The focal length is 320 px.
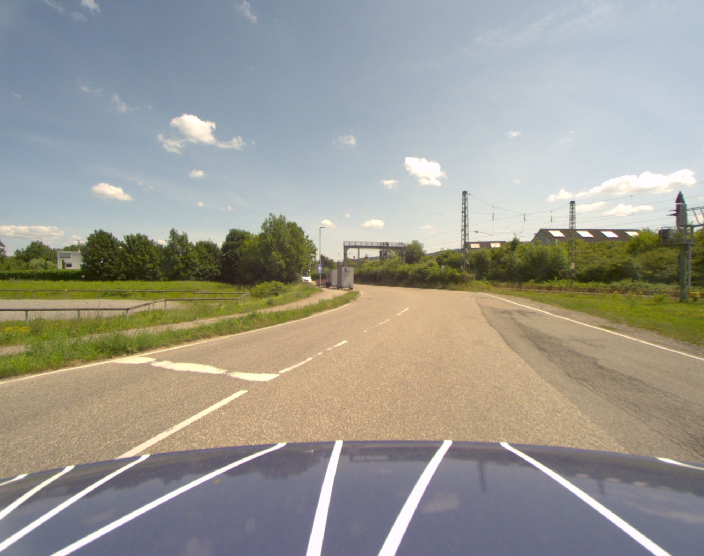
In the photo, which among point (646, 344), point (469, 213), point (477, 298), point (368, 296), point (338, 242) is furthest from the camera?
point (338, 242)

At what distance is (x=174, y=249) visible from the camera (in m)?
56.8

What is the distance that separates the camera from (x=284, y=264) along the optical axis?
1592 inches

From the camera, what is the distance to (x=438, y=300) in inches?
860

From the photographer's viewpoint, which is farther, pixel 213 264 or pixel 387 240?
pixel 387 240

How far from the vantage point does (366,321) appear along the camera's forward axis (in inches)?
496

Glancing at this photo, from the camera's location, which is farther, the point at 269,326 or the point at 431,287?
the point at 431,287

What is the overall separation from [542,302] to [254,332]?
16.7 meters

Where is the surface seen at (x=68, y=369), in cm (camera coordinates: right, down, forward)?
(-533, 172, 581)

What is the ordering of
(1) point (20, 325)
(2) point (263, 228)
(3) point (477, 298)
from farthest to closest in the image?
(2) point (263, 228) > (3) point (477, 298) > (1) point (20, 325)

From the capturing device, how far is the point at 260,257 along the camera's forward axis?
1769 inches

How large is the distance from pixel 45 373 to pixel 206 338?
141 inches

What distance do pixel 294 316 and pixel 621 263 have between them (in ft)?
141

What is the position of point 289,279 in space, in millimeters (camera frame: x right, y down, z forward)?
(-8375, 136, 42264)

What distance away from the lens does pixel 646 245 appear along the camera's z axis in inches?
1651

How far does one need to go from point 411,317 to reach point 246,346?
7258mm

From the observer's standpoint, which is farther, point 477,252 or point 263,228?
point 477,252

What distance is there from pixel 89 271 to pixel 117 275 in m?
4.92

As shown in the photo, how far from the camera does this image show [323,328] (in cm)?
1096

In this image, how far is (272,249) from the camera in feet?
148

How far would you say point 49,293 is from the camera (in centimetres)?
3331

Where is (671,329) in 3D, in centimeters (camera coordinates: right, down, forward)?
(979, 158, 1031)

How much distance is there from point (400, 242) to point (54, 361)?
77.4 m
